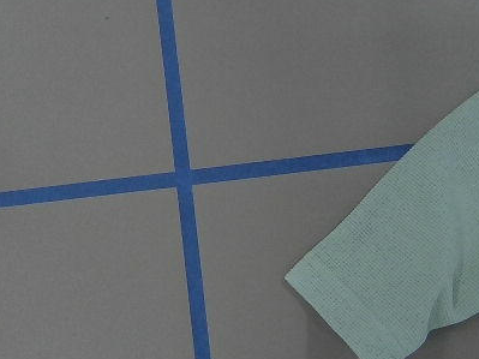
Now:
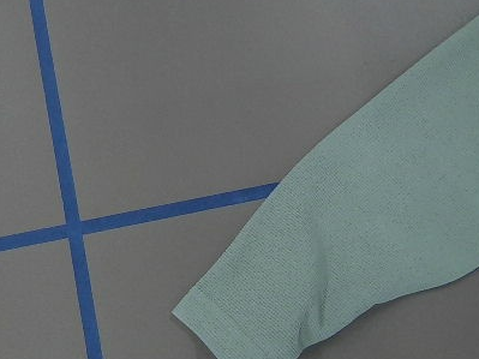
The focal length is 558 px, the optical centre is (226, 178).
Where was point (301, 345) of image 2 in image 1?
[429, 326]
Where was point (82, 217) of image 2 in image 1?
[192, 166]
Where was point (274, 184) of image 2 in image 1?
[408, 145]
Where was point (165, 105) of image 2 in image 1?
[290, 47]
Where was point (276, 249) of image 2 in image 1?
[407, 218]
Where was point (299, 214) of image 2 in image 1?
[436, 181]
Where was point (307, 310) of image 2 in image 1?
[442, 289]
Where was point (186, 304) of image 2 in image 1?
[301, 270]
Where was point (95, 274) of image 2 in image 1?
[203, 228]
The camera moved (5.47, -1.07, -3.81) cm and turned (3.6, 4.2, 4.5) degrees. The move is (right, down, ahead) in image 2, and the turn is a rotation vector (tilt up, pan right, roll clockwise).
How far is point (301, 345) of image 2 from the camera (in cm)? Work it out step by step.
Same point in image 1: (429, 326)
Lens distortion: small
With the camera's turn undone = (429, 326) rotated by (-3.6, -4.2, -4.5) degrees = (399, 345)
Disparity in x = 399 - 301 = 98 px
Pixels from centre = 399 - 226 = 173 px
Depth = (focal length * move right - pixels from centre * move ahead) / disparity = (558 * 5.47 - 173 * (-3.81)) / 98 = (3052.26 - (-659.13)) / 98 = 3711.39 / 98 = 37.9 cm
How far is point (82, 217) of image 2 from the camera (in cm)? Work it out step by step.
Same point in image 1: (192, 166)
Lens distortion: small
With the camera's turn undone = (192, 166) rotated by (-3.6, -4.2, -4.5) degrees = (151, 205)
Disparity in x = 151 - 82 = 69 px
Pixels from centre = 151 - 226 = -75 px
Depth = (focal length * move right - pixels from centre * move ahead) / disparity = (558 * 5.47 - (-75) * (-3.81)) / 69 = (3052.26 - 285.75) / 69 = 2766.51 / 69 = 40.1 cm
